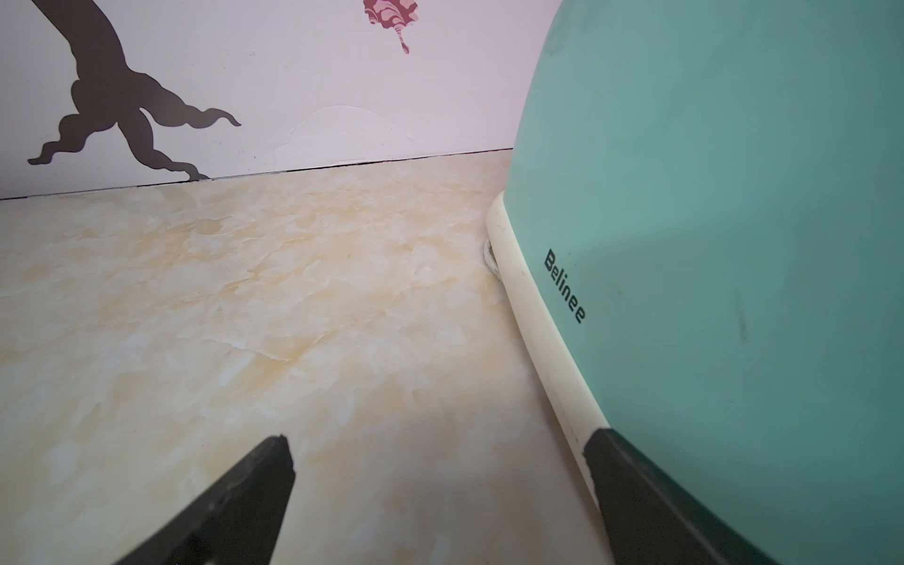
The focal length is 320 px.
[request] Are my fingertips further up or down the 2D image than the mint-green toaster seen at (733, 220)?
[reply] down
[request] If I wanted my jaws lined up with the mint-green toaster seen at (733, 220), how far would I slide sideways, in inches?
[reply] 3.2 right
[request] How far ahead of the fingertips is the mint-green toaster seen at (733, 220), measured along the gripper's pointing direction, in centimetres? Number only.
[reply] 2.3
